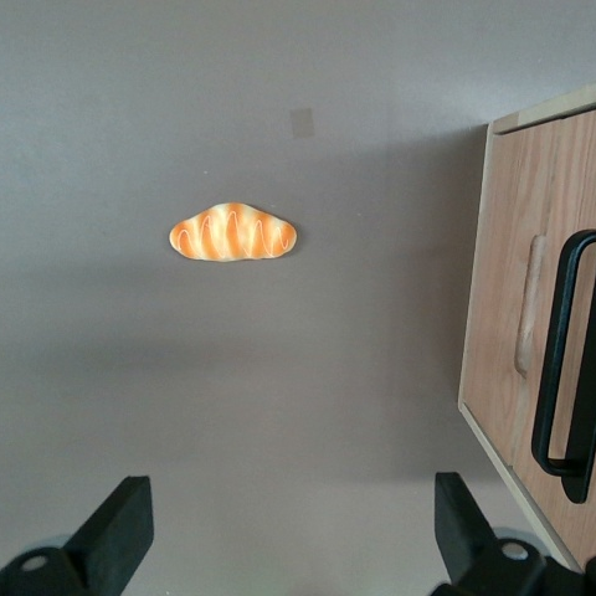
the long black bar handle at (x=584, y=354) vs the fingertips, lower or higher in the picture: higher
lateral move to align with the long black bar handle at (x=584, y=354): right by 188 millimeters
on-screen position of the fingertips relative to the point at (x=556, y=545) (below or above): above
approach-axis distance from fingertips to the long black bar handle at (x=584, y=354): 162 millimeters
